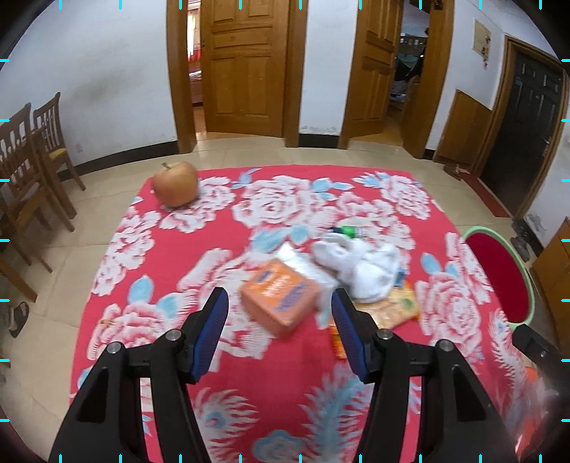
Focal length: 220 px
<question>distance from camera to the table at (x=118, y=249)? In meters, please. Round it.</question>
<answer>0.24 m.</answer>
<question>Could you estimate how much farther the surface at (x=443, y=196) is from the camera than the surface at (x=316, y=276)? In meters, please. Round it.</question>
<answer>1.21 m.</answer>
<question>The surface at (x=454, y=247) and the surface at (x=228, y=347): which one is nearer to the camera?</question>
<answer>The surface at (x=228, y=347).</answer>
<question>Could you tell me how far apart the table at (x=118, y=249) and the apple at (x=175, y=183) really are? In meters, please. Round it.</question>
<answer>0.12 m.</answer>
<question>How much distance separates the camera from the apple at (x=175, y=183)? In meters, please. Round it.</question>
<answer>0.26 m.</answer>
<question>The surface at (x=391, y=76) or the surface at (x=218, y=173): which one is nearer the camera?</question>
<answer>The surface at (x=218, y=173).</answer>
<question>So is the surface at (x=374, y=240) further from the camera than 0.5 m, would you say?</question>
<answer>No.</answer>
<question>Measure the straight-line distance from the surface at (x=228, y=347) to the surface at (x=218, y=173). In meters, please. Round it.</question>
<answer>0.29 m.</answer>
